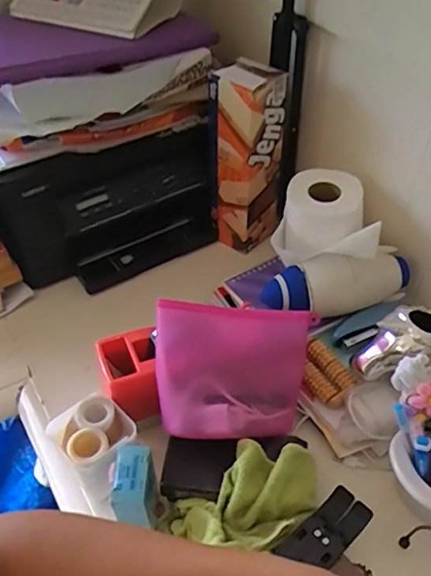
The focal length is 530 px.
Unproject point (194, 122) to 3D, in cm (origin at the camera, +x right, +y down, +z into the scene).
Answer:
(-3.1, -25.1, 82.7)

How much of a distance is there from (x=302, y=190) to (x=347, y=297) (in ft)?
0.526

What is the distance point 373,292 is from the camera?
0.688 metres

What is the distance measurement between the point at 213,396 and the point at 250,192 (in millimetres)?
355

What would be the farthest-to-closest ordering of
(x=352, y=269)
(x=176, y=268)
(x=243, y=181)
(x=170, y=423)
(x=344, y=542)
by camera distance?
(x=176, y=268)
(x=243, y=181)
(x=352, y=269)
(x=170, y=423)
(x=344, y=542)

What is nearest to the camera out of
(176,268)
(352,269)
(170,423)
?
(170,423)

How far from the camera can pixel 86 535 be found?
0.916 ft

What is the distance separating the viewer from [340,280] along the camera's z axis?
2.173ft

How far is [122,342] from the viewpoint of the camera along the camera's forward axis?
614mm

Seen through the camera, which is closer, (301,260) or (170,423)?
(170,423)

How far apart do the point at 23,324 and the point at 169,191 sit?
0.299 metres

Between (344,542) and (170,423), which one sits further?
(170,423)

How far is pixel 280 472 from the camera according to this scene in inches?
20.86

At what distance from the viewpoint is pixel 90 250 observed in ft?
2.702

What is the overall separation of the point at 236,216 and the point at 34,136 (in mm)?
311

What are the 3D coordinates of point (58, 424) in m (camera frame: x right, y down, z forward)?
(-0.172, 0.150, 0.569)

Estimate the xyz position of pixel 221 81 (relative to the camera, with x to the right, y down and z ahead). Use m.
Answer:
(0.008, -0.273, 0.723)

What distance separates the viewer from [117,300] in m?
0.826

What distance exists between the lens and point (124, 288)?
83.2 centimetres

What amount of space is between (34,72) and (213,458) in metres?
0.527

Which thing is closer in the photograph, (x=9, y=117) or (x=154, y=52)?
(x=9, y=117)

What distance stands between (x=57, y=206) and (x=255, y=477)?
459 millimetres

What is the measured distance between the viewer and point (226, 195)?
0.827 m
